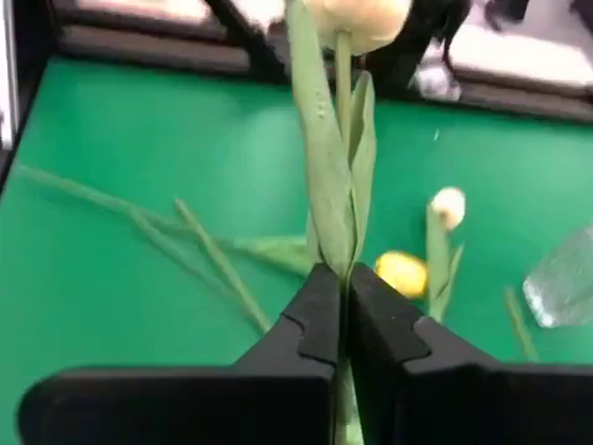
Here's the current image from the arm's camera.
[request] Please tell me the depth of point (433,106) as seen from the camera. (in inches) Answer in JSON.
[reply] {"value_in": 18.8}
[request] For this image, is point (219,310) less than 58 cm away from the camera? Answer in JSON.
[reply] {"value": true}
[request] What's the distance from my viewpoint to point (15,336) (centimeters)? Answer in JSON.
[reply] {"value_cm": 24.5}
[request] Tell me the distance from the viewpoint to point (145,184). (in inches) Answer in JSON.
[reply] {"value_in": 12.8}
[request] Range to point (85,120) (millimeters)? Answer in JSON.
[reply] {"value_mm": 344}
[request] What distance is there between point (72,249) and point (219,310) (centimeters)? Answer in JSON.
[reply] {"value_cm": 11.3}
